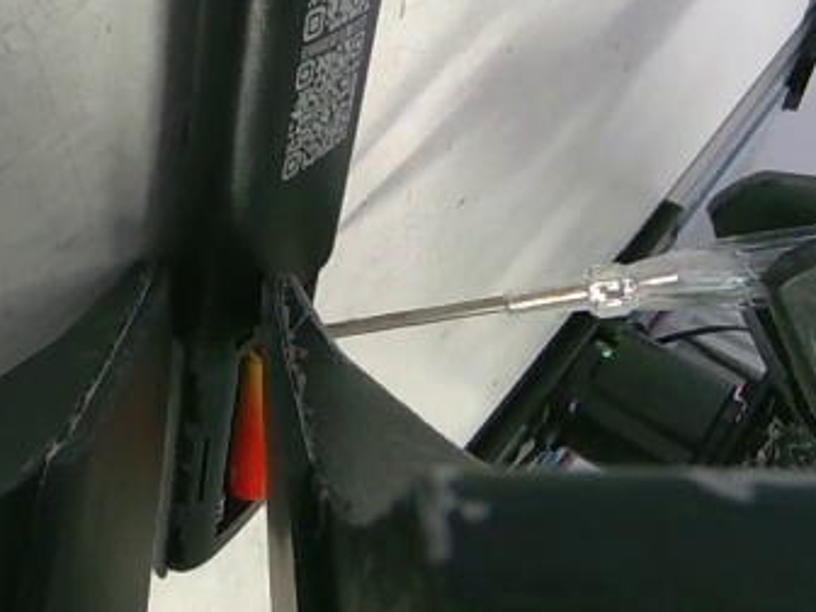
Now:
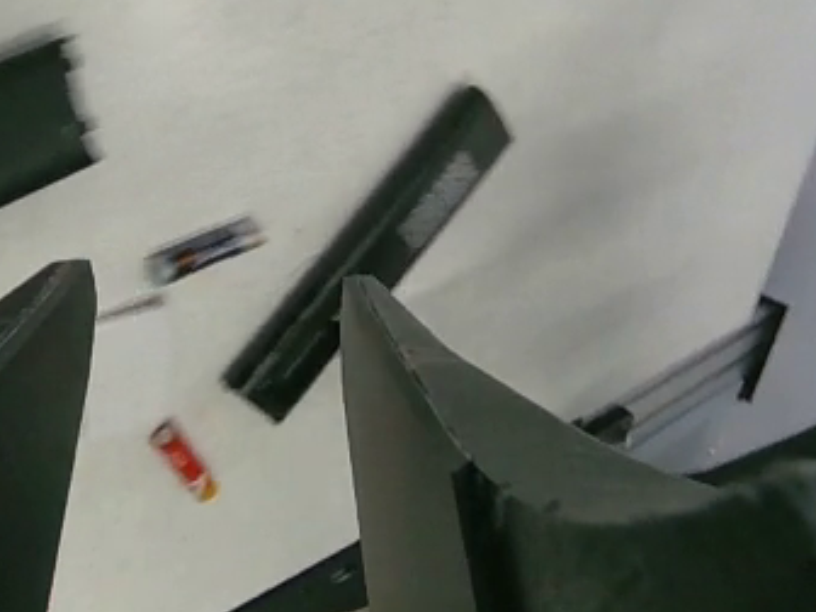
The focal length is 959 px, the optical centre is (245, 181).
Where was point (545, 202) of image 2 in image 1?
[574, 32]
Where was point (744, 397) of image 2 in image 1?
[789, 106]
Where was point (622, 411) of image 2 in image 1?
[669, 206]
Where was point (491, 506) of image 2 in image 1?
on the gripper
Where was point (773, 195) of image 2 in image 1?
out of view
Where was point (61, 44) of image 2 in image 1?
out of view
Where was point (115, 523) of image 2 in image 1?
out of view
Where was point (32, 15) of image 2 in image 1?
out of view
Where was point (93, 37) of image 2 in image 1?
out of view
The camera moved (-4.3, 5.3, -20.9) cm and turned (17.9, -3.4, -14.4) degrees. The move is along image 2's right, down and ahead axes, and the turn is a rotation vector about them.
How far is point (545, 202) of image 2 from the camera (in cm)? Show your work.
Same point in image 1: (574, 32)
Lens distortion: small
Without the rotation = (574, 32) rotated by (-17.9, 3.4, 14.4) degrees = (634, 429)
Parallax in y = 429 − 202 = 227 px
Pixels from centre = 429 − 181 = 248 px
Depth = (focal length × move down − pixels from centre × move ahead) / parallax = (959 × 5.3 − 248 × (-20.9)) / 227 = (5082.7 − (-5183.2)) / 227 = 10265.9 / 227 = 45.2 cm
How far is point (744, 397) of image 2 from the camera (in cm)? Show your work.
Same point in image 1: (789, 106)
Lens distortion: small
Without the rotation = (789, 106) rotated by (-17.9, 3.4, 14.4) degrees = (858, 570)
Parallax in y = 570 − 397 = 173 px
Pixels from centre = 570 − 181 = 389 px
Depth = (focal length × move down − pixels from centre × move ahead) / parallax = (959 × 5.3 − 389 × (-20.9)) / 173 = (5082.7 − (-8130.1)) / 173 = 13212.8 / 173 = 76.4 cm
